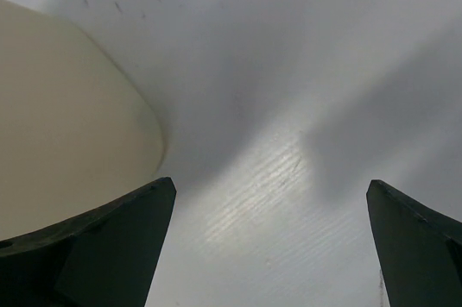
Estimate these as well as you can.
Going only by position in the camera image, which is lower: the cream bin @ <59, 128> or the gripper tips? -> the gripper tips
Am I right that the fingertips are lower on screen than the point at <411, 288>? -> no
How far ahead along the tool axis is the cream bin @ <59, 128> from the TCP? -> 47 millimetres
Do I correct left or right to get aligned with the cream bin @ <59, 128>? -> left
